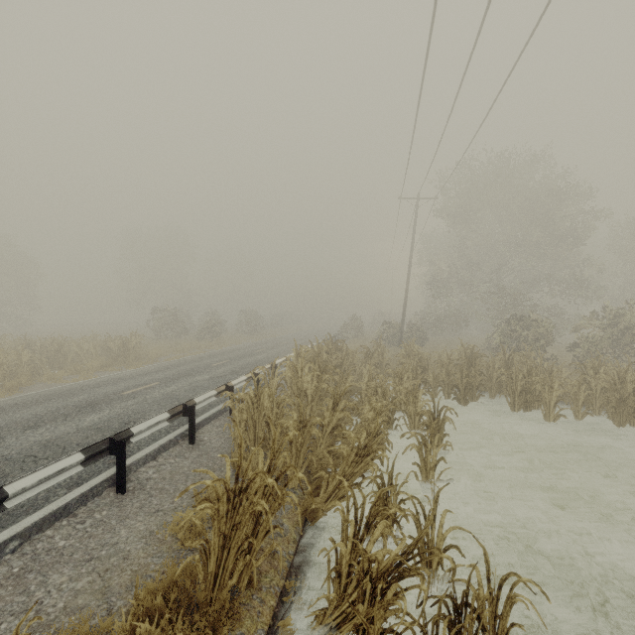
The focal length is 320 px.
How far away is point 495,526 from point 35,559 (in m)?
6.94

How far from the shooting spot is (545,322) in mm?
16750

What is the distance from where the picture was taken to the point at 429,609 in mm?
4082

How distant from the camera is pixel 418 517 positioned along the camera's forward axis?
13.6 feet

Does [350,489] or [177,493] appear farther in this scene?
[177,493]

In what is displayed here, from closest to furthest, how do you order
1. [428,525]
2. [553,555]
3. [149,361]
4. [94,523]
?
[428,525] → [94,523] → [553,555] → [149,361]

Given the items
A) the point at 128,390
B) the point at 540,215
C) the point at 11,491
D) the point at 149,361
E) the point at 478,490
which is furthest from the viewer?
the point at 540,215

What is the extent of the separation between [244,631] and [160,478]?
3.41 meters

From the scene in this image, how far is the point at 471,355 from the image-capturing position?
13.1 metres

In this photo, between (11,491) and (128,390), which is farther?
(128,390)

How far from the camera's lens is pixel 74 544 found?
414 cm

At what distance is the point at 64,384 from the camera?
1317 centimetres

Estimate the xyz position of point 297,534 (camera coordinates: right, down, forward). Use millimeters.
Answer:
(-295, 3145, 4605)

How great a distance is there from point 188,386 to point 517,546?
10472 millimetres

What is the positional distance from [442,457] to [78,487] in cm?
643

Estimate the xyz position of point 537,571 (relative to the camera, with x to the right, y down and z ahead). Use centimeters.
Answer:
(327, 378, 473)

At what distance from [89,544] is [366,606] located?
142 inches

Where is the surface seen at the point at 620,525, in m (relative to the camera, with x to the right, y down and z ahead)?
(5.50, 3.77, 5.76)

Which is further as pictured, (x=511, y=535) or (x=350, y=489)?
(x=511, y=535)

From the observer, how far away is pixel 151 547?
4094 millimetres
